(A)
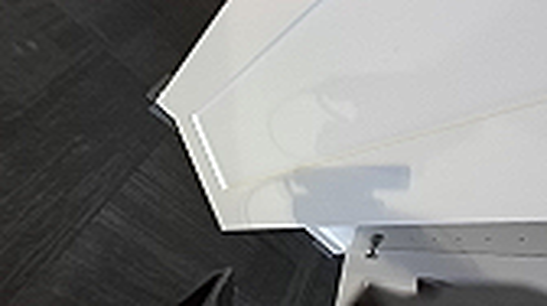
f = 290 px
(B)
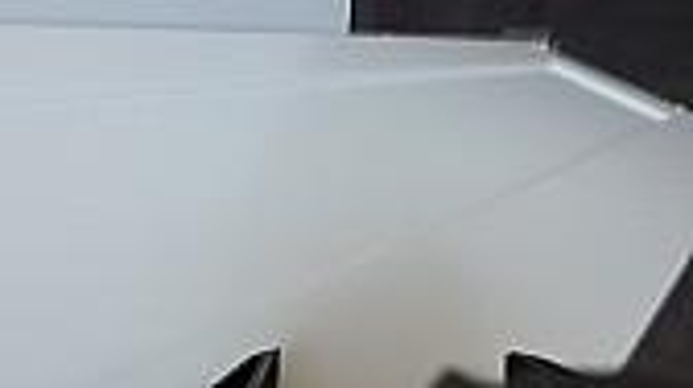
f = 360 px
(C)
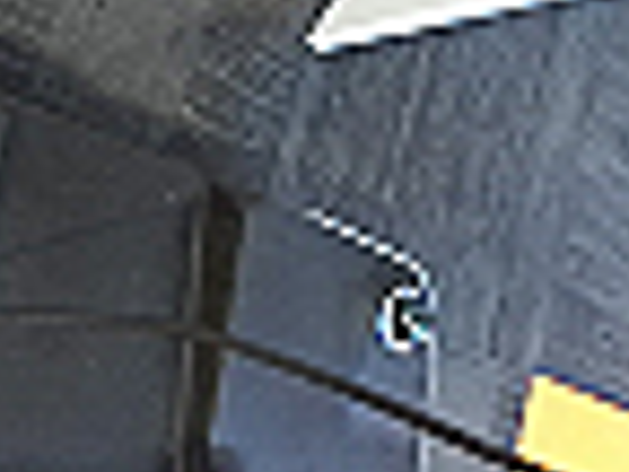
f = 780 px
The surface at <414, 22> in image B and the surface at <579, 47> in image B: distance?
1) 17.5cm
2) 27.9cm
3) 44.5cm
3
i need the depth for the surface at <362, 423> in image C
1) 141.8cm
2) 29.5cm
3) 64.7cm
3
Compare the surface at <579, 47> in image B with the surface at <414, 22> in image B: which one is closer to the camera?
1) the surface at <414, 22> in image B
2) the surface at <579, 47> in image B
2
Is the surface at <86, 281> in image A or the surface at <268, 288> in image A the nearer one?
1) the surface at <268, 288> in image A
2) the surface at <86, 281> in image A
2
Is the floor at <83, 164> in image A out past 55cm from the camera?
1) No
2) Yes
2
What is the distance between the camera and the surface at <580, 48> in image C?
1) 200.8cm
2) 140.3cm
2
